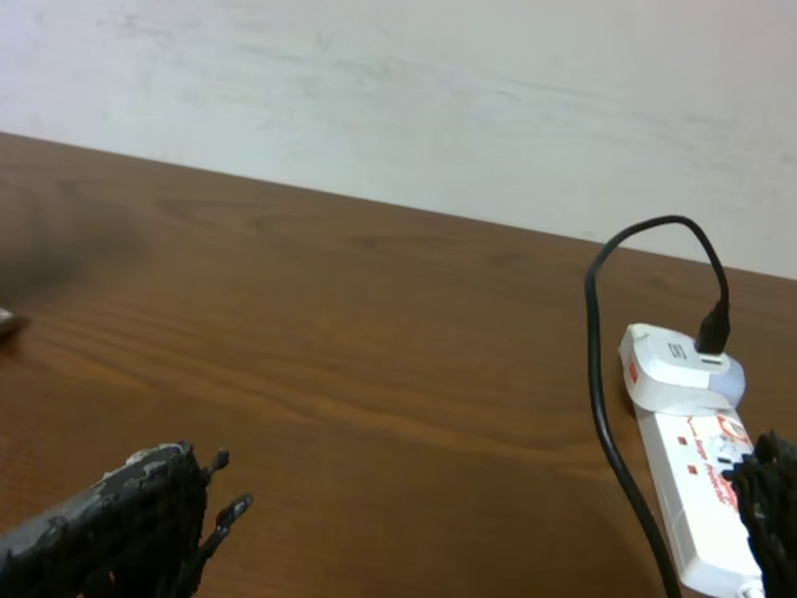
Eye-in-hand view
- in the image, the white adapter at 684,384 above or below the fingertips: above
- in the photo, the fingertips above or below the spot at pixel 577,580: above
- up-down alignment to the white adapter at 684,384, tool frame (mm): down: 123
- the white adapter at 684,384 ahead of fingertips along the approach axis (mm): 219
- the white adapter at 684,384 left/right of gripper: right
